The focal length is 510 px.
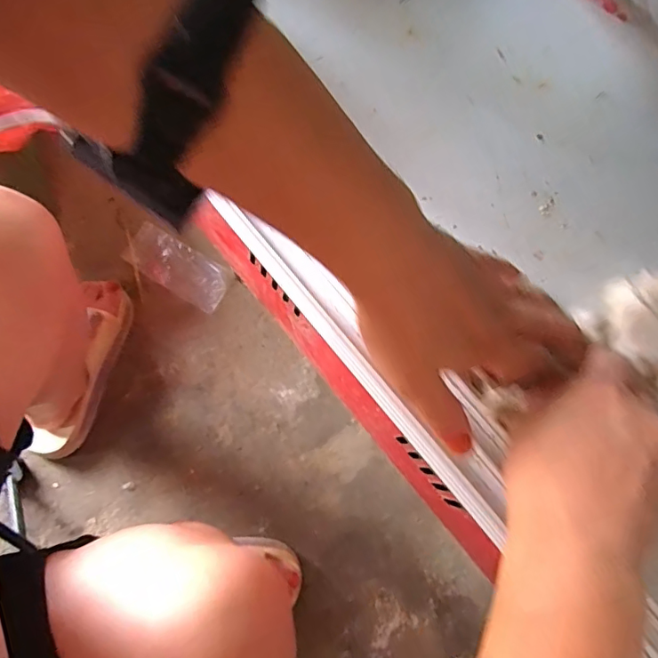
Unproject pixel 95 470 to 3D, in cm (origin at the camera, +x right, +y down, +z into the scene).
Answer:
(-33.3, 20.2, 70.2)

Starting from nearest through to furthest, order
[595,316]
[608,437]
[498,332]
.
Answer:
[608,437] < [498,332] < [595,316]

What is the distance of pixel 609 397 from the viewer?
0.266 m

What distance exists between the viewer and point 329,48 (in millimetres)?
376

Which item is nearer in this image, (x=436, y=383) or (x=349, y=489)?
(x=436, y=383)

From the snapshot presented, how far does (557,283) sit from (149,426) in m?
0.578

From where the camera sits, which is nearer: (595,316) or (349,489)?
(595,316)

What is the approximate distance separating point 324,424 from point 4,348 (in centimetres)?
46.5

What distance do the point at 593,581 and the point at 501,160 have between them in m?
0.281

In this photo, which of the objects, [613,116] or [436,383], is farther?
[613,116]

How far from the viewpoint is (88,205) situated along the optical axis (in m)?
0.796

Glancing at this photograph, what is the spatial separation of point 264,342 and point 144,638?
0.516 m

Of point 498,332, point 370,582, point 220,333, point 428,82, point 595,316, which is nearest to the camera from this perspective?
point 498,332

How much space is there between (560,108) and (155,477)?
2.139 ft

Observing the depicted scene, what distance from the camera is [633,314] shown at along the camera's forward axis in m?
0.333

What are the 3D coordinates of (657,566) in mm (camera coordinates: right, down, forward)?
(203, 148, 333)

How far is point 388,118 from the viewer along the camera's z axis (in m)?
0.378

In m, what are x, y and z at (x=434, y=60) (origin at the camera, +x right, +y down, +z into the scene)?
(0.080, -0.206, 0.393)

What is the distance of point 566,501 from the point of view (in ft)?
0.785

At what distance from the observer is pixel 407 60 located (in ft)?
1.279

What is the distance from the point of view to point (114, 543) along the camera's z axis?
1.158 feet

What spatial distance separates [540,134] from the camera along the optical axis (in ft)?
1.273

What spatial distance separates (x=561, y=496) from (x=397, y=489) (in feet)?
1.629
